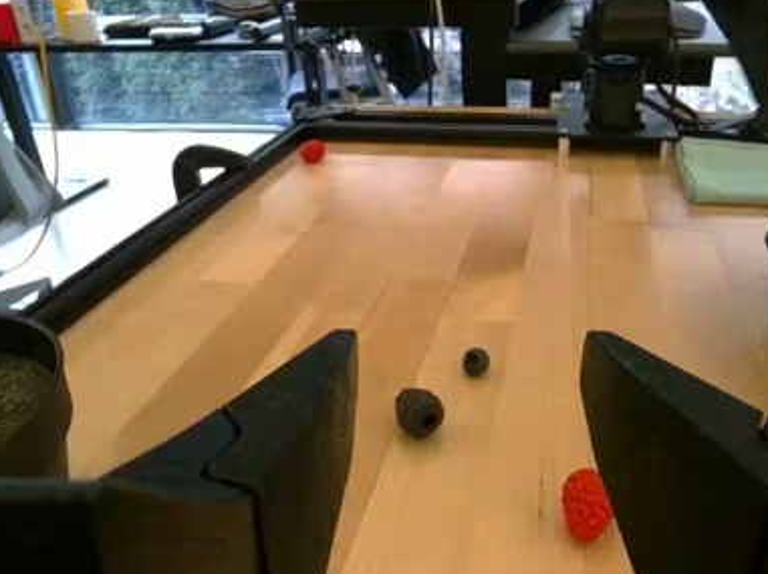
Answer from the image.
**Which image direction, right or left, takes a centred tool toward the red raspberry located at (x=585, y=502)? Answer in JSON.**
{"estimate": "right"}

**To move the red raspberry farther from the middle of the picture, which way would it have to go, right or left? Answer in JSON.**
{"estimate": "right"}

